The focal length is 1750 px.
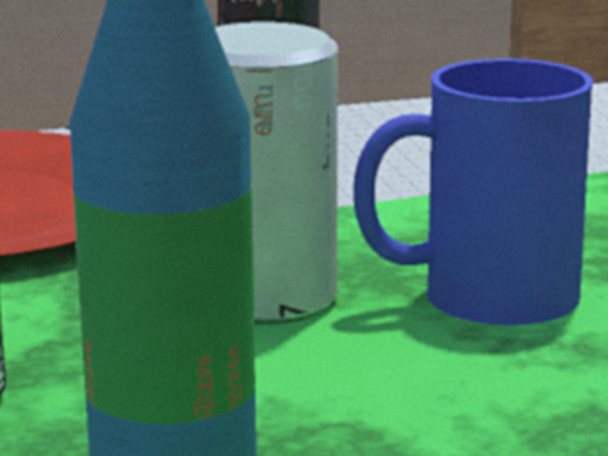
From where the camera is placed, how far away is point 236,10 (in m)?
0.996

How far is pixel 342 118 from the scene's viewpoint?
1.080 m

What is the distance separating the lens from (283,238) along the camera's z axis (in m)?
0.756

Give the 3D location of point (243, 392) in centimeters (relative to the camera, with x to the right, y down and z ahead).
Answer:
(-2.1, 5.7, 60.3)

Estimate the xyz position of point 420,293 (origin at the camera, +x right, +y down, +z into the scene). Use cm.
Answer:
(5.4, 3.0, 80.6)

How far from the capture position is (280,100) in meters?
0.735

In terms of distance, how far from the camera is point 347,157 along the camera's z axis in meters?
1.005

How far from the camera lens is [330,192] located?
0.767 meters

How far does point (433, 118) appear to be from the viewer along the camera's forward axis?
764mm

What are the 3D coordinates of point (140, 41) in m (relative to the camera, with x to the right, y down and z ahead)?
(-0.052, -0.059, 0.557)

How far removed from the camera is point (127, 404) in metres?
0.591

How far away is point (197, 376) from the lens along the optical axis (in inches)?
23.10
